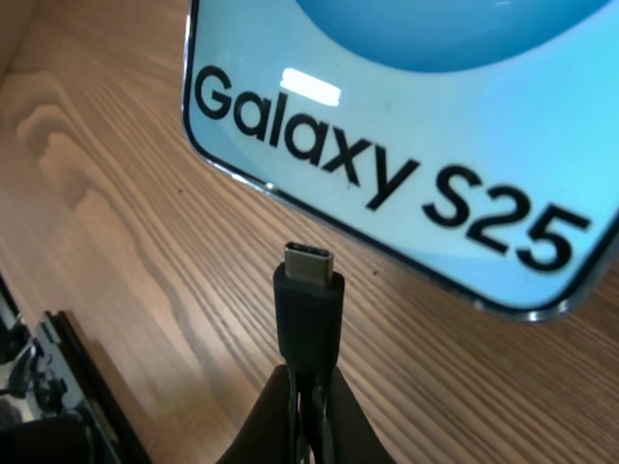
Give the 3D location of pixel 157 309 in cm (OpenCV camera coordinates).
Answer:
(-12.7, 6.5, 35.0)

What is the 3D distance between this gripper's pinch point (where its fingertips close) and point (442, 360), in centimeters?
15.3

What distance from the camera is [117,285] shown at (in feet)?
1.258

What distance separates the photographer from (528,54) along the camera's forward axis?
0.150 ft

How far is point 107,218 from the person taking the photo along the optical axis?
409 mm

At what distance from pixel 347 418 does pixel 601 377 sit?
0.586ft

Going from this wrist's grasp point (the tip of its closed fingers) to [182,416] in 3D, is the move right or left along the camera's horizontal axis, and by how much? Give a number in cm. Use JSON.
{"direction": "left", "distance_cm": 9.6}

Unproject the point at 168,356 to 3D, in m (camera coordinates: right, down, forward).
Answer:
(-0.113, 0.100, 0.334)

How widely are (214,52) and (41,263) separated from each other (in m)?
0.491

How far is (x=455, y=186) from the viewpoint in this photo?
0.176 feet

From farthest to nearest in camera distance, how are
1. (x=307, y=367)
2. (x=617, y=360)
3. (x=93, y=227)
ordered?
1. (x=93, y=227)
2. (x=617, y=360)
3. (x=307, y=367)

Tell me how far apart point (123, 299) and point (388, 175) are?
371 millimetres

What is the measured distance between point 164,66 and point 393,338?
0.333 metres

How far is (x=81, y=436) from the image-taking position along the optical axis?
12.65 inches

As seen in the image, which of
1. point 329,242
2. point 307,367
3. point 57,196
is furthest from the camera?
point 57,196

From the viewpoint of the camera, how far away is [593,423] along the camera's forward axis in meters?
0.187

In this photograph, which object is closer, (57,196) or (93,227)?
(93,227)

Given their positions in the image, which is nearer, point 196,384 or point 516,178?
point 516,178

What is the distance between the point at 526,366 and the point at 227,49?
206 mm

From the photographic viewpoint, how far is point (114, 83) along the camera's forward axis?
17.49 inches

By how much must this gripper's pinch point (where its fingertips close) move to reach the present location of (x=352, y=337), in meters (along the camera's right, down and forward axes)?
(0.027, 0.029, 0.160)

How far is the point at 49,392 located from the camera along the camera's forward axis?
1.180 feet

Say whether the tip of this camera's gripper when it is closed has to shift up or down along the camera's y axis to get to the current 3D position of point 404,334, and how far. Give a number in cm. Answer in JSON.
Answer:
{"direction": "down", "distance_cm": 2.4}

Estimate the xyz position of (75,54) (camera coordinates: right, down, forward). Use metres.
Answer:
(-0.283, -0.214, 0.500)

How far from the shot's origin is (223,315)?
31.1 centimetres

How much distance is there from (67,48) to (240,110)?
1.868 ft

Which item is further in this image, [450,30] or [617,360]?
[617,360]
